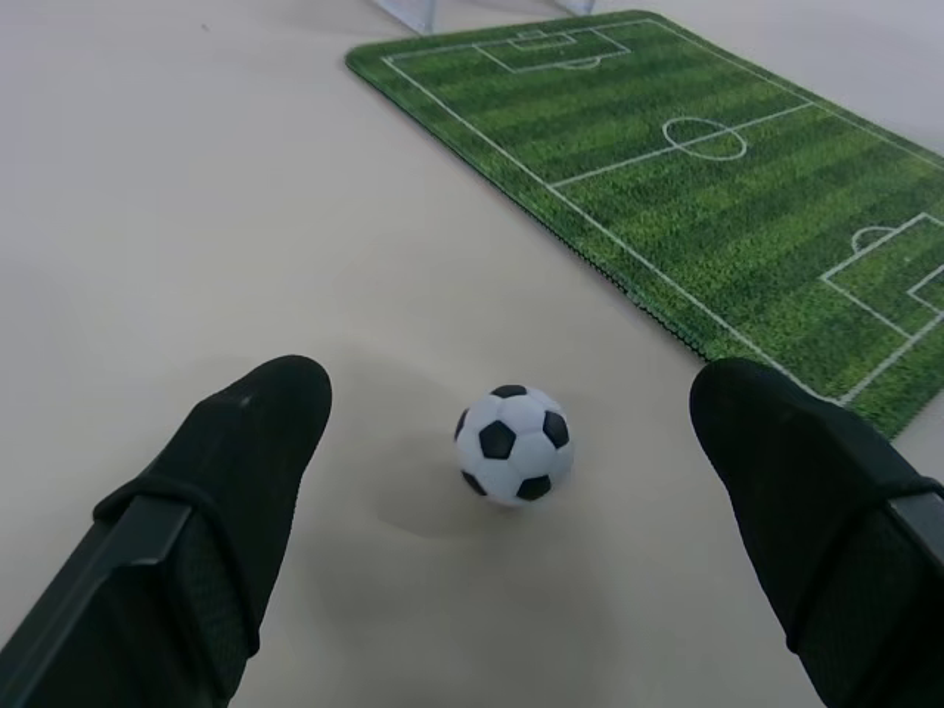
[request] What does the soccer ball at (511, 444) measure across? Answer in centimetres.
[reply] 2.2 centimetres
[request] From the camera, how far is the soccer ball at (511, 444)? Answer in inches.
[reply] 4.3 inches
